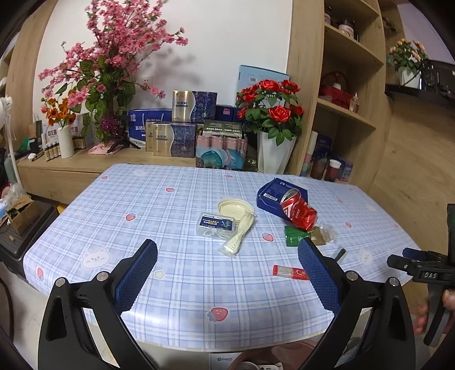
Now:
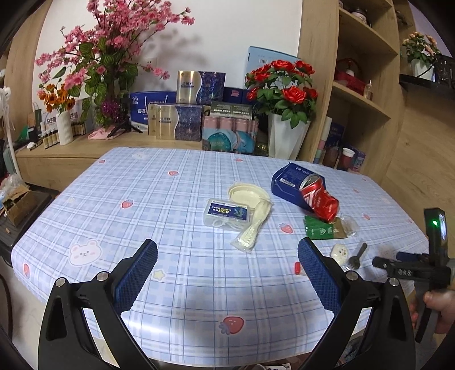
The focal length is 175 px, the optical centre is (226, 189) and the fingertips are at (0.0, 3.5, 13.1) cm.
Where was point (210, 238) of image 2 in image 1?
[201, 245]
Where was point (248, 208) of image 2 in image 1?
[234, 220]
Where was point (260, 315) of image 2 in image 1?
[242, 307]
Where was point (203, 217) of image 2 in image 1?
[195, 228]
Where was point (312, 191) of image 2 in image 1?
[290, 204]
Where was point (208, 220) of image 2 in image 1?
[200, 231]
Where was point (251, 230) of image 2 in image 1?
[235, 239]
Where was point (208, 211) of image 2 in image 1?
[199, 223]
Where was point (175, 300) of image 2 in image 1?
[172, 294]
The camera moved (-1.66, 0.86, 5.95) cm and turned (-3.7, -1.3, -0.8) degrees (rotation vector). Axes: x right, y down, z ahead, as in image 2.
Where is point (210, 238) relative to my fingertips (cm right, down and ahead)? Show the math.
Match in image 1: (201, 245)
Lens distortion: small
With the camera's turn undone = (201, 245) rotated by (3.7, 1.3, 0.8) degrees = (205, 232)
Shift in y = 232 - 238 = -6 px, too small to triangulate
Depth by eye: about 28.1 cm
Right of the camera: about -2.6 cm
Down from the camera: about 8.2 cm
Offset = (right, down, depth) - fingertips = (-2.6, 8.2, 28.1) - (0.0, 3.5, 13.1) = (-2.6, 4.7, 15.0) cm
Is that point where the fingertips would close? no
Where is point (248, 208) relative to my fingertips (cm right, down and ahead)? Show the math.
Match in image 1: (234, 220)
Lens distortion: too large to triangulate
Depth by eye: about 31.8 cm
Right of the camera: about 4.1 cm
Down from the camera: about 3.6 cm
Offset = (right, down, depth) - fingertips = (4.1, 3.6, 31.8) - (0.0, 3.5, 13.1) = (4.1, 0.1, 18.7) cm
Is that point where the fingertips would close? no
